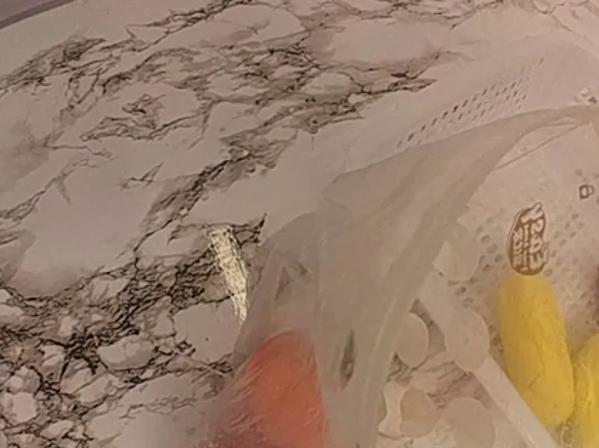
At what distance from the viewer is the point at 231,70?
395 millimetres

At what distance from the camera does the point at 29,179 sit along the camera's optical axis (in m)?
0.344

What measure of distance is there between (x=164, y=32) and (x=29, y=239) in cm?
21.0

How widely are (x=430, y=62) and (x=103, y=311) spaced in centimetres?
35.1

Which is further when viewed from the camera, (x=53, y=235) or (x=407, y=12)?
(x=407, y=12)

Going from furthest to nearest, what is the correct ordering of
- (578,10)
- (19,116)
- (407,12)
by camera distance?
1. (578,10)
2. (407,12)
3. (19,116)

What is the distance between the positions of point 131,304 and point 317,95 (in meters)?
0.222

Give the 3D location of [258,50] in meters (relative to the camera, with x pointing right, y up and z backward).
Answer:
(-0.038, 0.151, -0.405)

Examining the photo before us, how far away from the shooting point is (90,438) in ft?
0.954

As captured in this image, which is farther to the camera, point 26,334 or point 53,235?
point 53,235

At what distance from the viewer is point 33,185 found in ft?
1.126

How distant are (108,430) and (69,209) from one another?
162 millimetres

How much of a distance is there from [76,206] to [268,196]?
0.485 ft

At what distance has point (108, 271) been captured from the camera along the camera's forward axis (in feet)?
1.082

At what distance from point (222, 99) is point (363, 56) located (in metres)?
0.133

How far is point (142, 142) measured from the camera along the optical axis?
365mm

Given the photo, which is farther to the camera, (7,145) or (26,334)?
(7,145)

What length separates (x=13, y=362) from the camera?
0.983ft

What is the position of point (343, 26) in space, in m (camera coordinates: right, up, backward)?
(0.037, 0.185, -0.426)

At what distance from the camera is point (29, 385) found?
0.296 m

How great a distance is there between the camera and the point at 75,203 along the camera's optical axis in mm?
343

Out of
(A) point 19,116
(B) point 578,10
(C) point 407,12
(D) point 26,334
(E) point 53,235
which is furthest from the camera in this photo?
(B) point 578,10

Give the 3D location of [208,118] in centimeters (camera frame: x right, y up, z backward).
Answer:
(-7.4, 8.4, -37.8)
